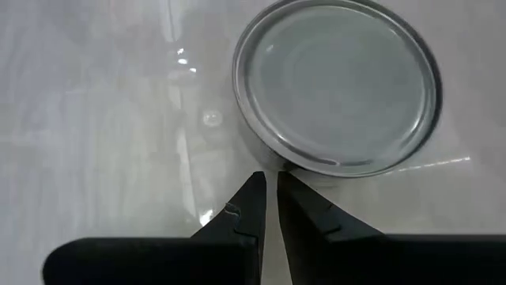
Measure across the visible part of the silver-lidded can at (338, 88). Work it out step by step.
Actual span ~ 9.1 cm
Opposite edges: (234, 88), (440, 88)
Span in pixels = 440 - 234 = 206 px
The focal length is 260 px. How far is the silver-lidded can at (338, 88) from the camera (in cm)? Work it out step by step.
Depth = focal length * actual span / span in pixels = 260 * 9.1 / 206 = 11.5 cm
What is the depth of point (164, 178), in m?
0.134
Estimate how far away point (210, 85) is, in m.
0.147
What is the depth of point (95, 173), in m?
0.132
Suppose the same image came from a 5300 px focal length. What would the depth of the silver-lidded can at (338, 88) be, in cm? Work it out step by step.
Depth = focal length * actual span / span in pixels = 5300 * 9.1 / 206 = 234.1 cm
